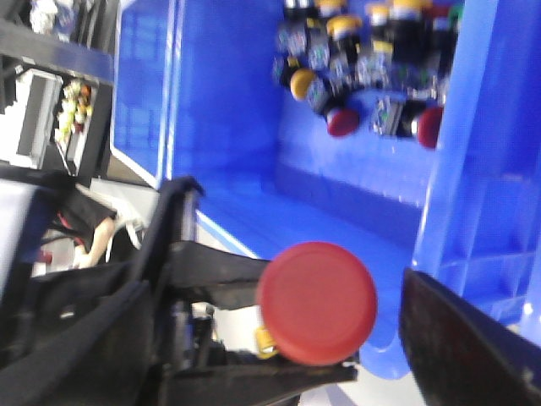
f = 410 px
gripper-frame offset to the red button at pixel (x=316, y=291) ... right: 1cm, then up: 0cm, then forward: 0cm
